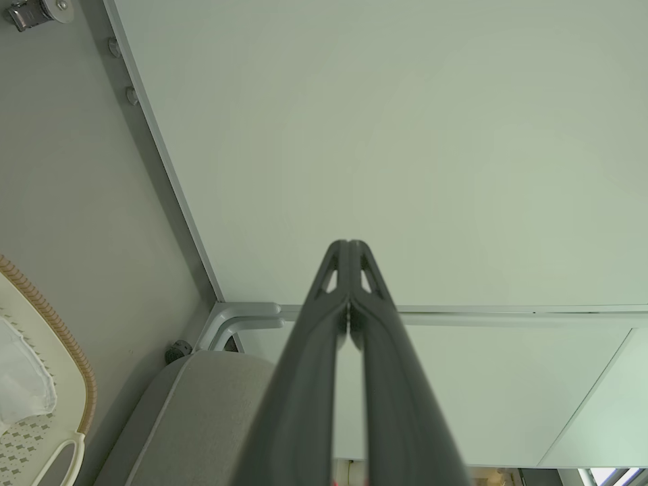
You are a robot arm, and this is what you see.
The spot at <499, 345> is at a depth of 90.4 centimetres.
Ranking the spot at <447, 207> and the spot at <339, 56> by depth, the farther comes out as the spot at <447, 207>.
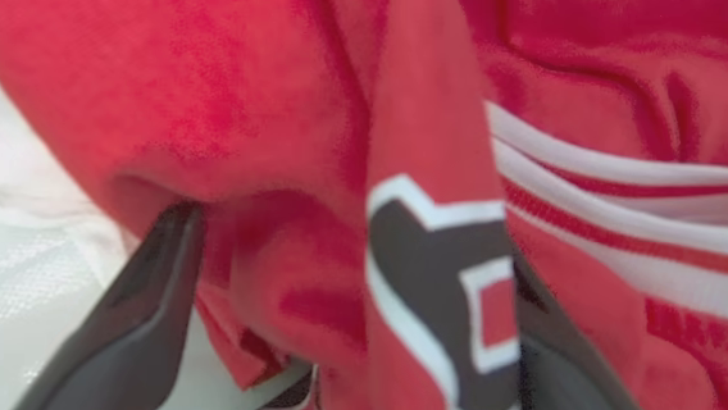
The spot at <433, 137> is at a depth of 7.6 centimetres.
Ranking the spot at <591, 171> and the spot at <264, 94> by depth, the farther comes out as the spot at <591, 171>.
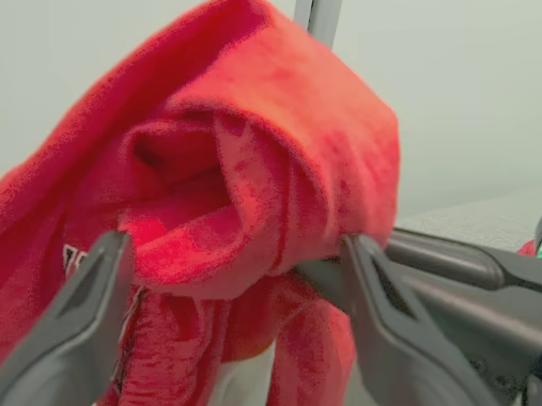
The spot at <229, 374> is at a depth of 14.0 centimetres.
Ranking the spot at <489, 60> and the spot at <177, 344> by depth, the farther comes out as the spot at <489, 60>.
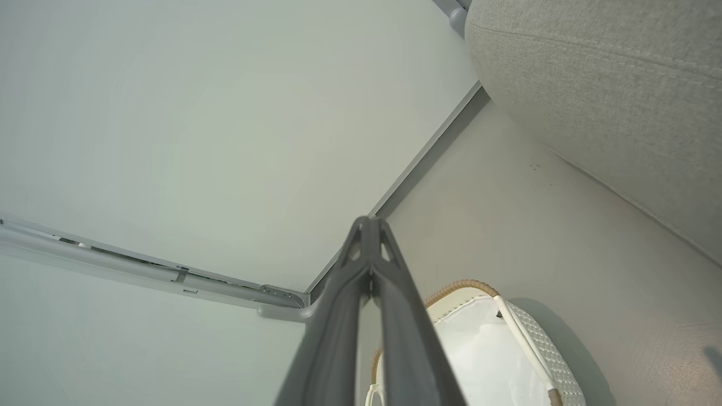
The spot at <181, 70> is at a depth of 54.1 centimetres.
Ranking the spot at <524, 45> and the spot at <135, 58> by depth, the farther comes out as the spot at <135, 58>.
